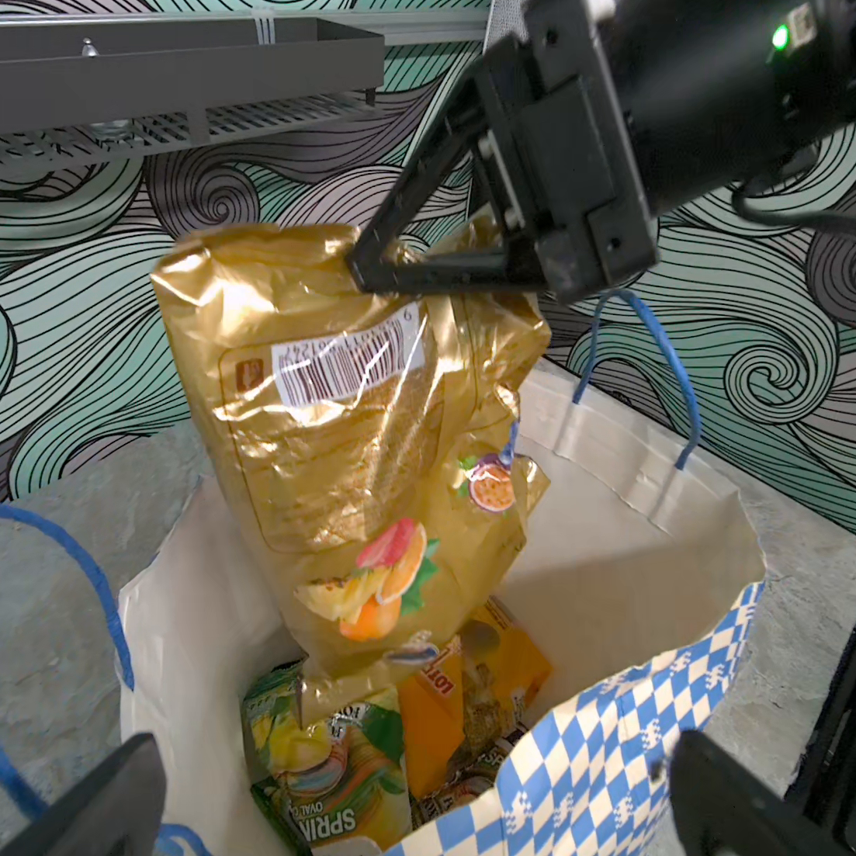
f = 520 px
Could you work out the 3D offset from the gripper's fingertips to the packet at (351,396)? Three numbers please, in millimeters, along the camera axes: x right, y up, z backward.
Answer: [-23, 71, -101]
